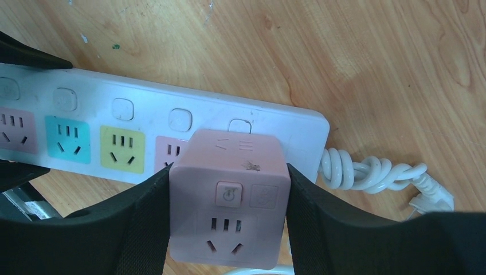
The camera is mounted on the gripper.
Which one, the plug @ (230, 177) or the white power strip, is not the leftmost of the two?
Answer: The plug
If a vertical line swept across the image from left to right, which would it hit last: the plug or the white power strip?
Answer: The plug
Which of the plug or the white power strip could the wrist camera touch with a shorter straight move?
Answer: The plug
